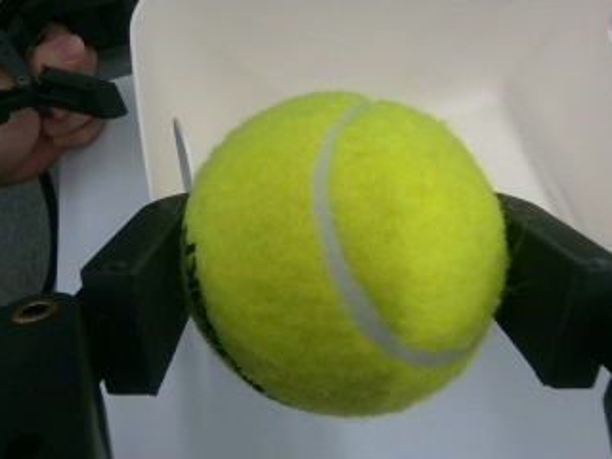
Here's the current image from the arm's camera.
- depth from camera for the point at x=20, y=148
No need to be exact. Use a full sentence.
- Looking through the camera, the point at x=20, y=148 is about 29 centimeters away.
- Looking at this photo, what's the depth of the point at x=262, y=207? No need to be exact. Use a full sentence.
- The z-distance from the camera to the point at x=262, y=207 is 7 centimeters.
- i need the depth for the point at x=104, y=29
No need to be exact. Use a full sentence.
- The camera is separated from the point at x=104, y=29 by 28 centimeters.
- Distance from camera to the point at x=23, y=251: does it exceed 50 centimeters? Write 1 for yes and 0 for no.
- 1
